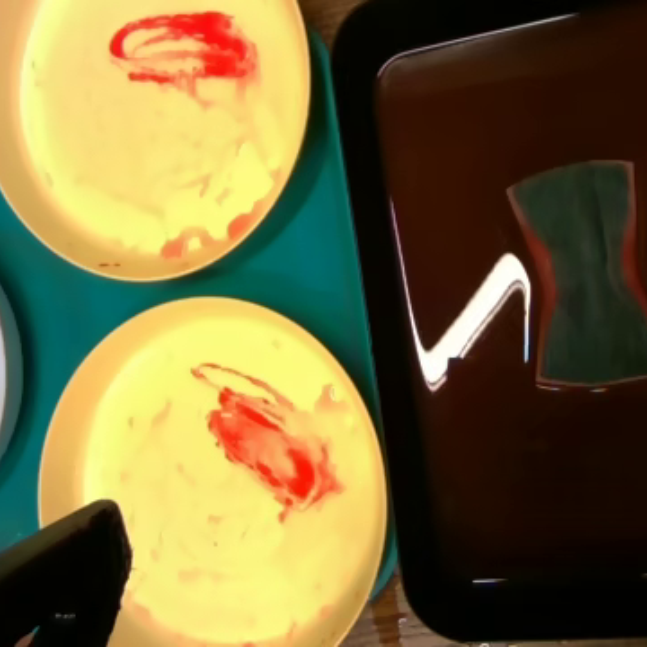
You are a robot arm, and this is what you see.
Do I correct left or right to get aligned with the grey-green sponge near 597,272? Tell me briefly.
Easy: right.
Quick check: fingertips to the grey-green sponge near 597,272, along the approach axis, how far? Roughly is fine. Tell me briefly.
About 17cm, forward only.
